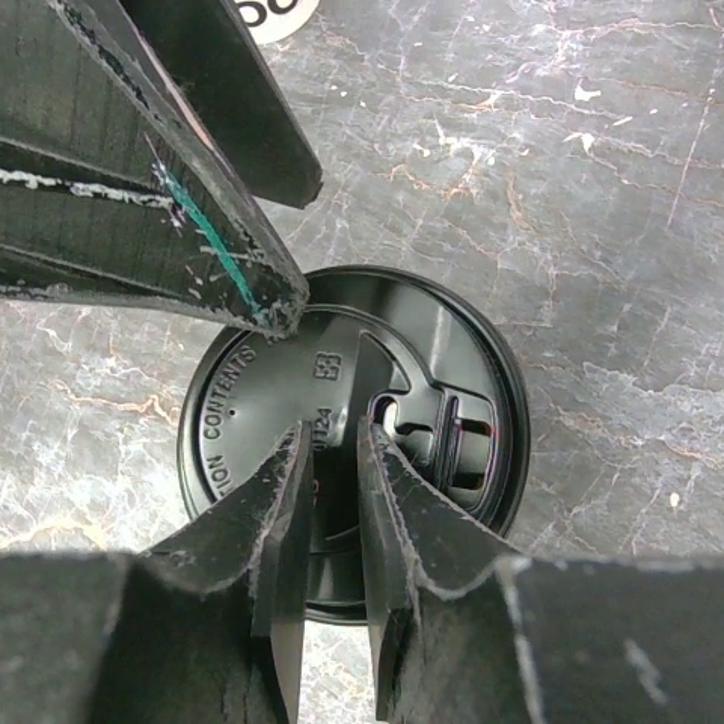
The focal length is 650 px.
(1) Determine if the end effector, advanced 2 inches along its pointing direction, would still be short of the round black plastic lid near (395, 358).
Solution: no
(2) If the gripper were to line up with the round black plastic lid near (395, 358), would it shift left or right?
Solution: Horizontally, the round black plastic lid near (395, 358) is offset from the gripper to the right.
